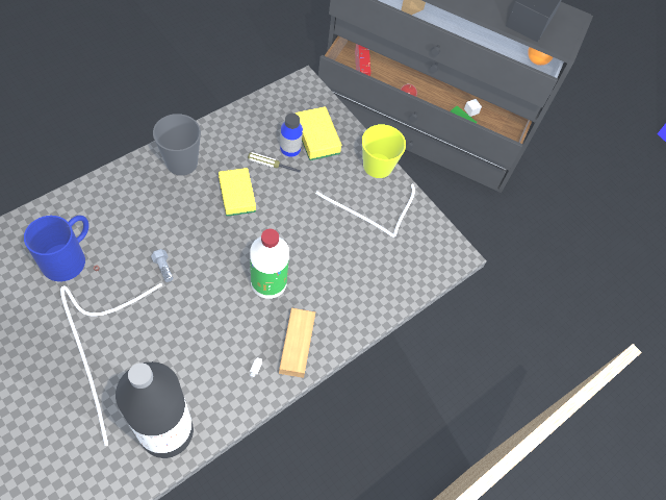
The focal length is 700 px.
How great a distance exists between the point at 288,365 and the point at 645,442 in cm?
151.4

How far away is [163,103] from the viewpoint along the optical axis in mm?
2671

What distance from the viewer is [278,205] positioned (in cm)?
143.9

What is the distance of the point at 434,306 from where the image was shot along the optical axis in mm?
2376

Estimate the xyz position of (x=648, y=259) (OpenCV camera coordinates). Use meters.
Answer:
(1.172, 0.037, 2.547)

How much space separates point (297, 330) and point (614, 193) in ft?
6.07

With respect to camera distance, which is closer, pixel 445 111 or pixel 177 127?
pixel 177 127

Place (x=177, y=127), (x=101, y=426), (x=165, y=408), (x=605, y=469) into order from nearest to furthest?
(x=165, y=408), (x=101, y=426), (x=177, y=127), (x=605, y=469)

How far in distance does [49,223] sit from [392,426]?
1275mm

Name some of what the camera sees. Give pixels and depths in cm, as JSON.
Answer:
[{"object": "bottle", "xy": [269, 265], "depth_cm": 122.5}, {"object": "cup", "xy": [178, 138], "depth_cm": 144.5}]

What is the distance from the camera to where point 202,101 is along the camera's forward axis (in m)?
2.69

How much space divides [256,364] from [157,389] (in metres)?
0.32

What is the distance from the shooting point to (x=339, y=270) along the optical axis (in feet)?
4.53

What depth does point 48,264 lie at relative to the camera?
4.118ft

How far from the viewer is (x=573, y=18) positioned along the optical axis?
209.5 cm

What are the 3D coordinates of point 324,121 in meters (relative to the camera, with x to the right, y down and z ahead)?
(-0.019, -0.277, 1.511)

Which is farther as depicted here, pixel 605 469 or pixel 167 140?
pixel 605 469

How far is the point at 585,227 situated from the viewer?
2588mm
